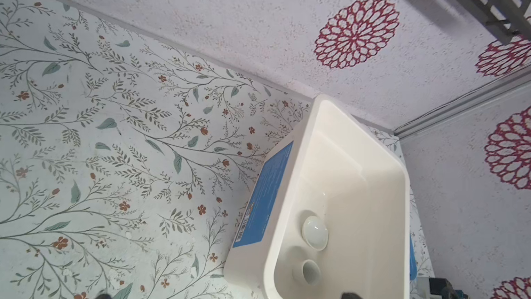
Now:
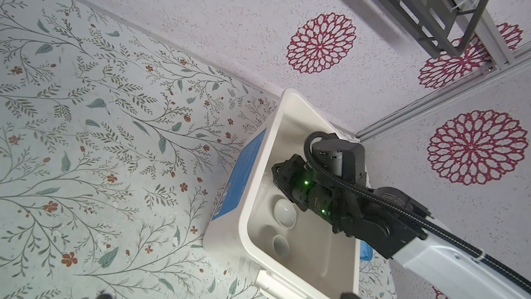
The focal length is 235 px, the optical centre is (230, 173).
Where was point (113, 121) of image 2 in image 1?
[125, 142]
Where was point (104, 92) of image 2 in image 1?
[114, 111]
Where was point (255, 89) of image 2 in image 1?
[278, 89]
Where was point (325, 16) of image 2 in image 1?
[361, 3]
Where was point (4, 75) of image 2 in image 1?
[10, 102]
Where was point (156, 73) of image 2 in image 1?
[169, 83]
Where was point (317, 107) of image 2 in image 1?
[348, 104]
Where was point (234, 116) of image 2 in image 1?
[255, 123]
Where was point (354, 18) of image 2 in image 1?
[398, 2]
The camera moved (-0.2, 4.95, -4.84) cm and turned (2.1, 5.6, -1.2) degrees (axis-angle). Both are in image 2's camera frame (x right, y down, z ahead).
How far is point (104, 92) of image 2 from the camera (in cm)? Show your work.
In image 1: (114, 111)
Lens distortion: small, but non-square pixels can throw off triangulation
Depth by eye ≈ 43.8 cm
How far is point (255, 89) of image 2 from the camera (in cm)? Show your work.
In image 1: (278, 89)
Lens distortion: small
With the camera's turn undone = (278, 89) rotated by (-2.1, -5.6, 1.2) degrees = (256, 101)
Disparity in y = 101 − 89 = 12 px
Pixels from centre = 101 − 173 = -72 px
Depth = (focal length × move down − pixels from centre × move ahead) / disparity = (235 × 4.95 − (-72) × (-4.84)) / 12 = (1163.25 − 348.48) / 12 = 814.77 / 12 = 67.9 cm
